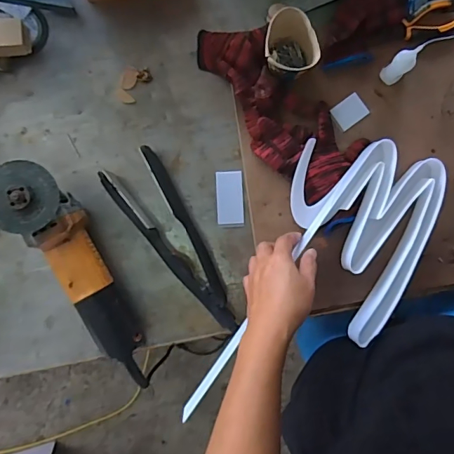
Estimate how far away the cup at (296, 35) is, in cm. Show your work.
Edges: (293, 7), (293, 73)
Real size ≈ 9.3 cm
Size in pixels = 73 − 7 = 66 px
Focal length ≈ 430 px
Depth = focal length × real size / size in pixels = 430 × 9.3 / 66 = 60.6 cm
